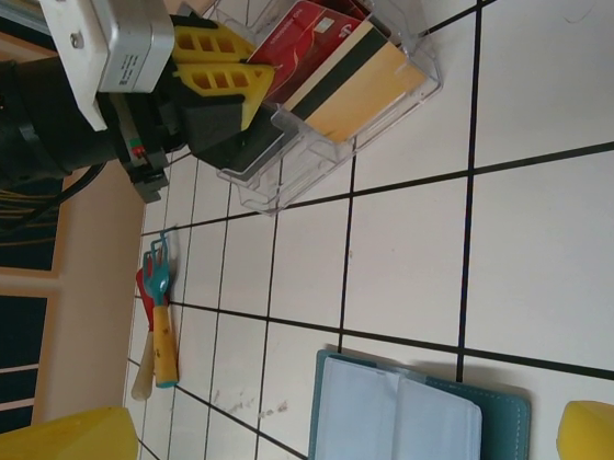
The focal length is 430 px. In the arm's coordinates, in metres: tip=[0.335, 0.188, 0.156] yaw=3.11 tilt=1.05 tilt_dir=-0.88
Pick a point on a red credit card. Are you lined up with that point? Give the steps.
Red credit card: at (313, 30)
Spot straight below the gripper: (597, 397)
Error right in the picture ≈ -0.084 m
Error up in the picture ≈ 0.197 m
Picture right, in the arm's axes = (cos(yaw), sin(yaw)) = (cos(3.11), sin(3.11)) = (-1.000, 0.032)
Picture up, in the arm's axes = (-sin(yaw), cos(yaw)) = (-0.032, -1.000)
Move = error right * picture right + error up * picture up = -0.084 * (-1.000, 0.032) + 0.197 * (-0.032, -1.000) = (0.078, -0.200) m
New position = tip + move = (0.335, 0.188) + (0.078, -0.200) = (0.413, -0.012) m
Distance to move = sqrt(0.078^2 + (-0.200)^2) = 0.215 m
Lined up (within 0.02 m)? 0.215 >= 0.02, so no
